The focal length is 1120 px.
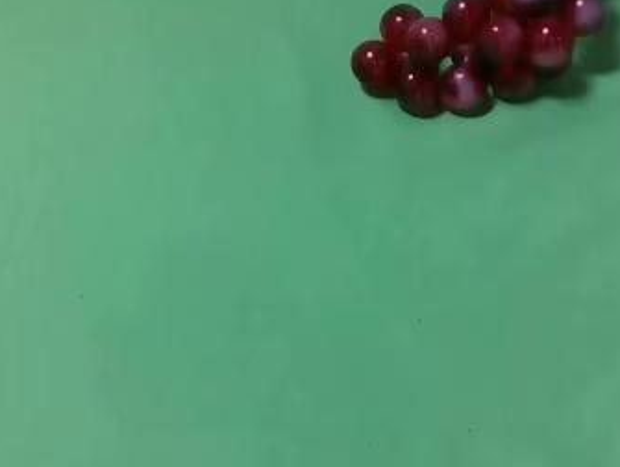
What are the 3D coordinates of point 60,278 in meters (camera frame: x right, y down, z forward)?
(-0.089, 0.016, 0.403)

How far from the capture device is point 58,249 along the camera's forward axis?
41.2 centimetres

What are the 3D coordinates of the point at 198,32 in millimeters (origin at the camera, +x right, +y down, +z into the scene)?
(-48, -86, 485)

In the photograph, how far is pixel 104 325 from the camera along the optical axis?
0.39 m

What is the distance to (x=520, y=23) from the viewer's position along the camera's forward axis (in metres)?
0.44

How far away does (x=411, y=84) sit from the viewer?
0.44 metres

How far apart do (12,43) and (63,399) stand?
0.18 meters

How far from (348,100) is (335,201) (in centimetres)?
5.4

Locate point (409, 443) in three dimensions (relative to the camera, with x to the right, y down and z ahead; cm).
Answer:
(3.2, 6.7, 35.6)

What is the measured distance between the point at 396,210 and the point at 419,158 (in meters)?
0.03

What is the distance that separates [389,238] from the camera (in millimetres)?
410

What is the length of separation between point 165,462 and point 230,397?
0.03 m

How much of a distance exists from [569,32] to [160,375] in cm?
20.6

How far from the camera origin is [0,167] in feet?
1.44

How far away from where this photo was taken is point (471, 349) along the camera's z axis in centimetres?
37.8

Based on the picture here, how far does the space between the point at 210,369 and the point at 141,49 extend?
16.5cm

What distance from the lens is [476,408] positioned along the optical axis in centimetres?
36.3

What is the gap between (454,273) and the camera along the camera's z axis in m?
0.40
